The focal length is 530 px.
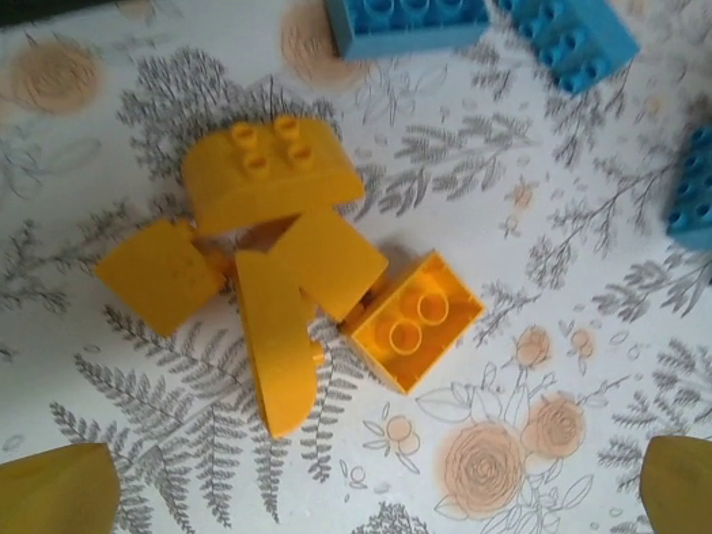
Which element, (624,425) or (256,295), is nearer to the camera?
(256,295)

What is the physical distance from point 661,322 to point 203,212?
225 mm

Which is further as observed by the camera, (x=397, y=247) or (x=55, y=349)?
(x=397, y=247)

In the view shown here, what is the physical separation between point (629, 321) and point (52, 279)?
253 millimetres

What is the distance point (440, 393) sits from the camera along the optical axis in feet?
0.740

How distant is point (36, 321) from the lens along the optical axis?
0.615 ft

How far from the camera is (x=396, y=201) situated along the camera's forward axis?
0.229 meters

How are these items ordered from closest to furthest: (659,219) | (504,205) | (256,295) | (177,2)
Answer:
(256,295)
(177,2)
(504,205)
(659,219)

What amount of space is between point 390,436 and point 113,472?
14.0 cm

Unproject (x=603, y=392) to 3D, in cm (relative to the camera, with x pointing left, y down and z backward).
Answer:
(-11.8, 6.0, -24.8)

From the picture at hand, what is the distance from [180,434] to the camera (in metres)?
0.196

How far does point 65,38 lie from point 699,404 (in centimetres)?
32.9

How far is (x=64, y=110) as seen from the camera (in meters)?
0.197

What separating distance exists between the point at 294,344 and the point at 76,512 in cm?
9.9

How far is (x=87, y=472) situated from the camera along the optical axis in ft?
0.282

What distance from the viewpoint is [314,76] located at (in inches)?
8.83

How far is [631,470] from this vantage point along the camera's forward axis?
24.8cm

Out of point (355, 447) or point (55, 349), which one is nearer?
point (55, 349)

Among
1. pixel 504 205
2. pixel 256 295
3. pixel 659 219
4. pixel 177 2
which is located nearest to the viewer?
pixel 256 295

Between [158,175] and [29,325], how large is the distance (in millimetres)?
70

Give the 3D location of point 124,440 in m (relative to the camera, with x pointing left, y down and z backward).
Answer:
(0.083, 0.063, -0.191)

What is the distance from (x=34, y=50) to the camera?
0.196 meters

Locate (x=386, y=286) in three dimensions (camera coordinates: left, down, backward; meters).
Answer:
(-0.012, 0.008, -0.212)
